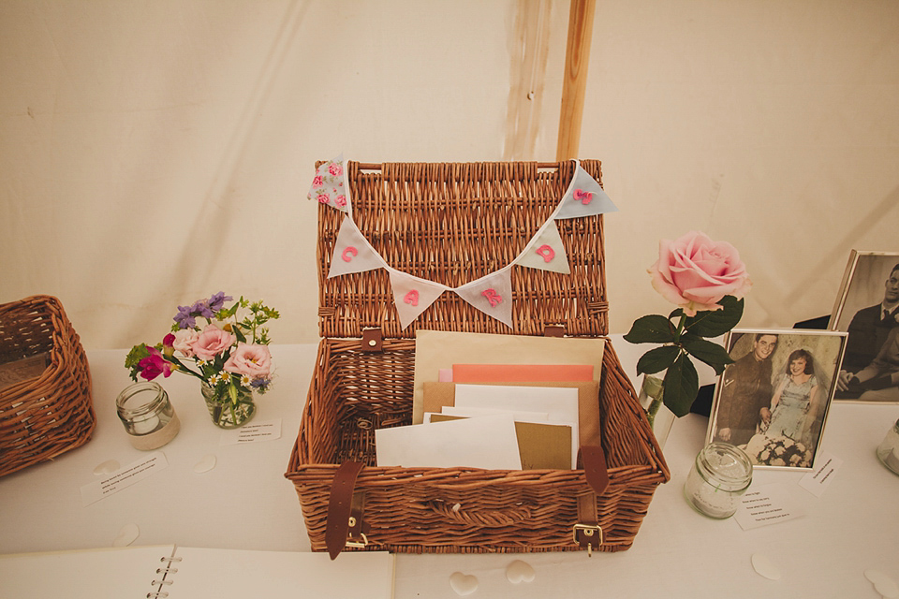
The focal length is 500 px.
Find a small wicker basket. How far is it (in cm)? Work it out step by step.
Pixel: (380, 382)
Opposite edges: (442, 166), (476, 550)
Apparent span = √((476 - 442)² + (550 - 166)²) = 386 px
True span ≈ 50.1 cm
Depth = focal length · true span / apparent span = 500 · 50.1 / 386 = 64.9 cm
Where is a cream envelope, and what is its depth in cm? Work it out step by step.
Pixel: (496, 354)
Opposite edges: (416, 361), (603, 344)
Apparent span = √((603 - 416)² + (361 - 344)²) = 188 px
True span ≈ 24.4 cm
Depth = focal length · true span / apparent span = 500 · 24.4 / 188 = 64.9 cm
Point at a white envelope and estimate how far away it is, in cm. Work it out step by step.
Pixel: (451, 444)
Opposite edges: (376, 445), (517, 442)
Apparent span = √((517 - 376)² + (445 - 442)²) = 141 px
True span ≈ 15.6 cm
Depth = focal length · true span / apparent span = 500 · 15.6 / 141 = 55.3 cm
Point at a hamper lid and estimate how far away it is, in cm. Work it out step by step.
Pixel: (463, 247)
Opposite edges: (316, 253), (600, 247)
Apparent span = √((600 - 316)² + (253 - 247)²) = 284 px
True span ≈ 37.0 cm
Depth = focal length · true span / apparent span = 500 · 37.0 / 284 = 65.1 cm
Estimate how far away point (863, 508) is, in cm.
55.5
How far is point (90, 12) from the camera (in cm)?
68.9
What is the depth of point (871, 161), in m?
0.788
